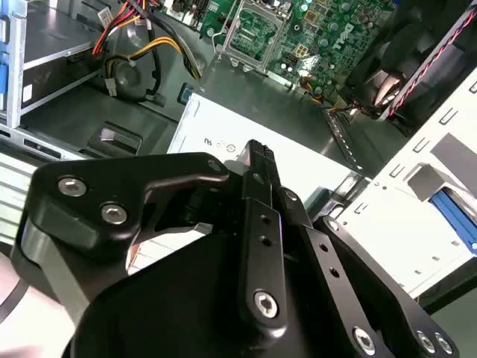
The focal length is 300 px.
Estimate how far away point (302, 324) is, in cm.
7.2
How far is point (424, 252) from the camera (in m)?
0.477
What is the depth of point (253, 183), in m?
0.116
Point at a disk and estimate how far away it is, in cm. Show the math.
Position in the image: (456, 218)
Endpoints: (452, 227), (467, 215)
Size in pixels = √((467 - 452)² + (227 - 215)²) = 19 px
Real size ≈ 2.0 cm
Depth = focal length × real size / size in pixels = 300 × 2.0 / 19 = 31.6 cm
